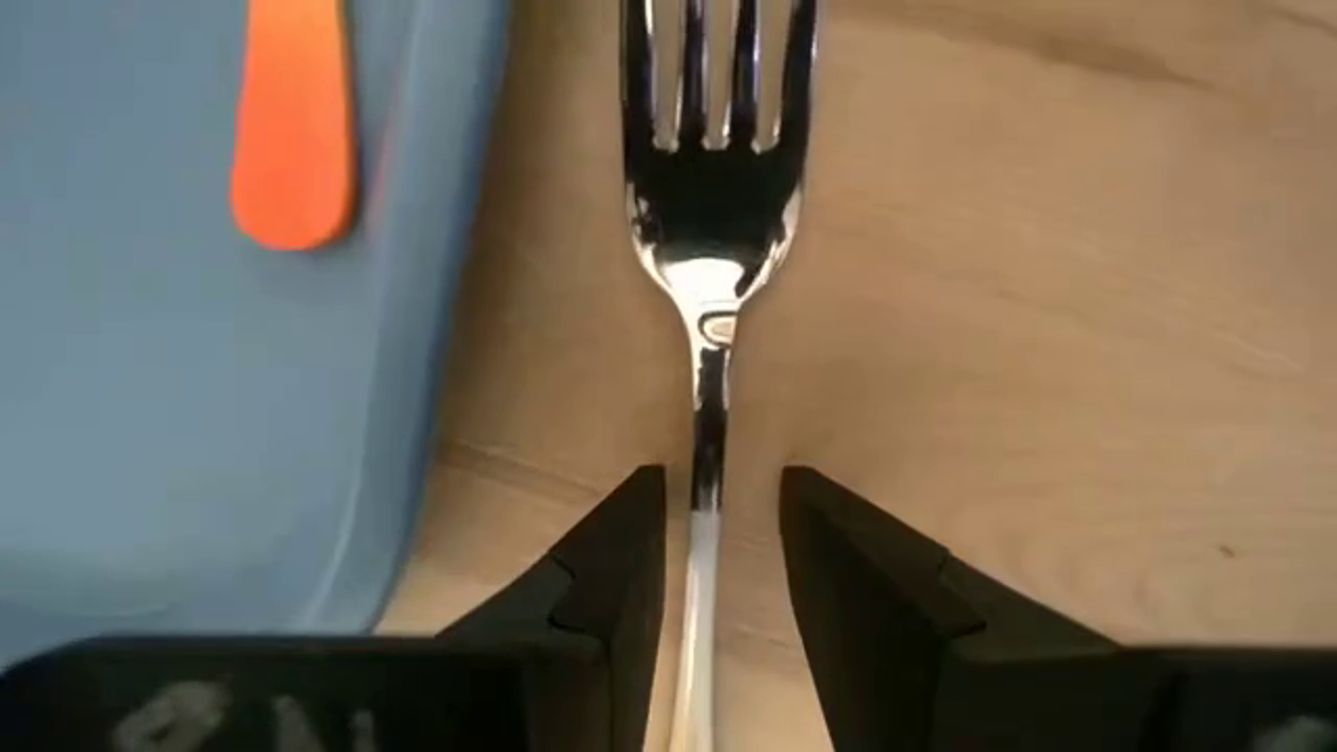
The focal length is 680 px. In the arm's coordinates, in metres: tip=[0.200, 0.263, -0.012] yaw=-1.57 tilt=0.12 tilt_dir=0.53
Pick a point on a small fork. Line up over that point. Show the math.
Small fork: at (713, 189)
Going straight down, the gripper lands at: (734, 492)
Error right in the image ≈ -0.005 m
Error up in the image ≈ 0.047 m
Image right, in the arm's axes = (cos(yaw), sin(yaw)) = (cos(-1.57), sin(-1.57)) = (0.001, -1.000)
Image up, in the arm's axes = (-sin(yaw), cos(yaw)) = (1.000, 0.001)
Move = error right × image right + error up × image up = -0.005 × (0.001, -1.000) + 0.047 × (1.000, 0.001) = (0.047, 0.005) m
Goal = tip + move = (0.200, 0.263) + (0.047, 0.005) = (0.247, 0.268) m
Distance to move = √(0.047² + 0.005²) = 0.047 m
Lined up before the move (within 0.02 m)? 0.047 ≥ 0.02, so no
